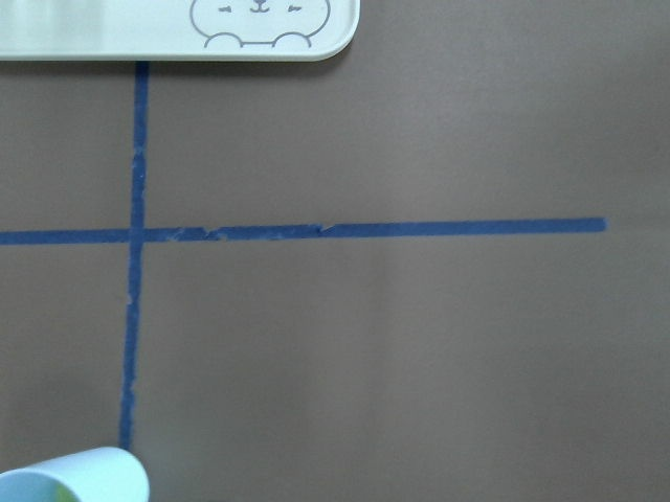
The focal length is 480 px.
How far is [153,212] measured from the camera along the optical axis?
0.342 metres

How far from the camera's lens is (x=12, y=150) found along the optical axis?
35.2 cm

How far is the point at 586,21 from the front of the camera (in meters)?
0.348

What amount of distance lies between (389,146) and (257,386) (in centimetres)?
18.9

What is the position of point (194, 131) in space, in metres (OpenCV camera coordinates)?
(-0.102, -0.085, 0.348)

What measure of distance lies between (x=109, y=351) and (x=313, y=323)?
0.463 feet

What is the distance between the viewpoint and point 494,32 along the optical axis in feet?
1.146

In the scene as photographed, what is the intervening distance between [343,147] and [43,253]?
0.225m

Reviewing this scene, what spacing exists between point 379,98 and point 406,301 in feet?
0.477

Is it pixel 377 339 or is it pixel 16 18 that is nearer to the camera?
pixel 377 339

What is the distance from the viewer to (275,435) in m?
0.320

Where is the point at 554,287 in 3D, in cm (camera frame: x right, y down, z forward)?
(14.6, 2.5, 32.5)

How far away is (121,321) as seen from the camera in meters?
0.333

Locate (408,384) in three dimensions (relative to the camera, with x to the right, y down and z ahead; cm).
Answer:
(4.8, 9.0, 32.1)

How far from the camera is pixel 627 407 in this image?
0.313 metres

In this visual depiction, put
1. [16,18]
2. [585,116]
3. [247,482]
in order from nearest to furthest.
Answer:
[247,482], [585,116], [16,18]

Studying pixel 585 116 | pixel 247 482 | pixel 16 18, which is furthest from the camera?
pixel 16 18

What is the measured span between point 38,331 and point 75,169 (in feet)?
0.381

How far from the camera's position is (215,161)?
34.5cm

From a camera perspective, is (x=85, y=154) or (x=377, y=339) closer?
(x=377, y=339)

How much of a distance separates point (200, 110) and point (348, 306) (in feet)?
0.581

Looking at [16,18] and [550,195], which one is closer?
[550,195]

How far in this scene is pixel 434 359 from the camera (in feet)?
1.057
